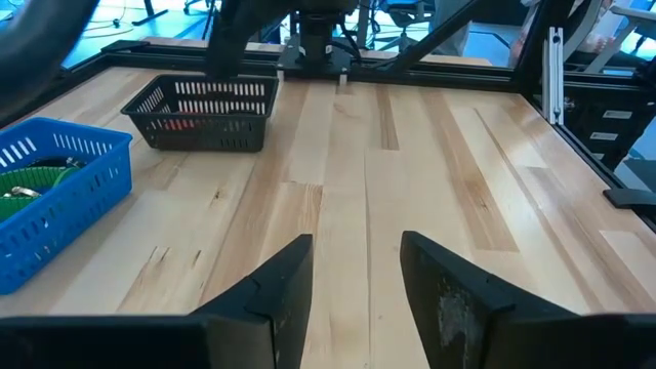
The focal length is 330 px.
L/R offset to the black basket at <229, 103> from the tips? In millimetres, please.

left 145

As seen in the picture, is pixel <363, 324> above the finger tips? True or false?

False.

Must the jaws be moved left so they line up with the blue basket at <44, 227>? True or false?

True.

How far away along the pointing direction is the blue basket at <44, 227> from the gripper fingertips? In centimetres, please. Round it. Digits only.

12

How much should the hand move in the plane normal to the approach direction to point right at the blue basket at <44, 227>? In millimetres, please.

left 217 / down 52

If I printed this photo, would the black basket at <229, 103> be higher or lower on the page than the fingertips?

Higher.

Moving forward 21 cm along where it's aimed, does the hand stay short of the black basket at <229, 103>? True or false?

True.

